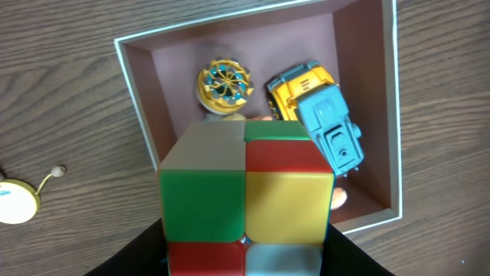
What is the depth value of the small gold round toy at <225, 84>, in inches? Approx. 8.8 in.
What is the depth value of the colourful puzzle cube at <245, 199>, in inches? Approx. 2.7 in.
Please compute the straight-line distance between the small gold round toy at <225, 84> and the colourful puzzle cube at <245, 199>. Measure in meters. Approx. 0.170 m.
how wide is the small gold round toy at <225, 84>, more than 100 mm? No.
